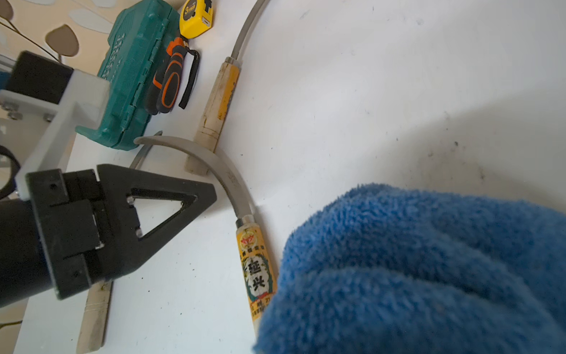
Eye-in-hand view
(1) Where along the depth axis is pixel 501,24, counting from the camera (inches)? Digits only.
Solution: 5.4
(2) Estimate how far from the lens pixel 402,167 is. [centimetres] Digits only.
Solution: 15.5
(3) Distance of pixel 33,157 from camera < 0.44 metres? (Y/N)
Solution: Y.
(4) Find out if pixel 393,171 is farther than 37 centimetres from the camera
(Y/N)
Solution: N.
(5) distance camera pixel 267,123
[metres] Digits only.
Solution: 0.250
